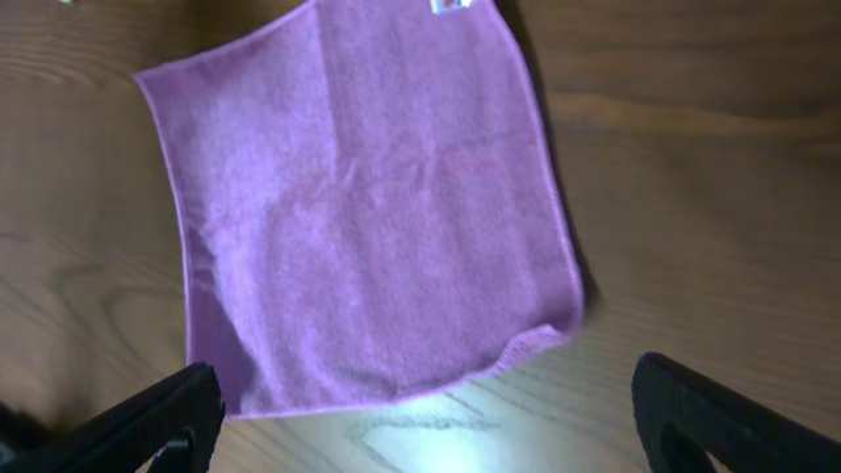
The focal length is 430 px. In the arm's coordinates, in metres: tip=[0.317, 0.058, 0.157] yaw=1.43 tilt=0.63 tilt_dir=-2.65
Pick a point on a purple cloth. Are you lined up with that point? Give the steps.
Purple cloth: at (381, 271)
Where the gripper would land if lowered straight down: (533, 313)
Gap right in the image ≈ -0.102 m
Gap up in the image ≈ 0.023 m
Image right, in the arm's axes = (cos(yaw), sin(yaw)) = (cos(1.43), sin(1.43)) = (0.140, 0.990)
Image up, in the arm's axes = (-sin(yaw), cos(yaw)) = (-0.990, 0.140)
Move = gap right * image right + gap up * image up = -0.102 * (0.140, 0.990) + 0.023 * (-0.990, 0.140) = (-0.037, -0.098) m
New position = tip + move = (0.317, 0.058) + (-0.037, -0.098) = (0.280, -0.040) m
Length of the move = sqrt((-0.037)^2 + (-0.098)^2) = 0.105 m
Lined up (within 0.02 m)? 0.105 >= 0.02, so no
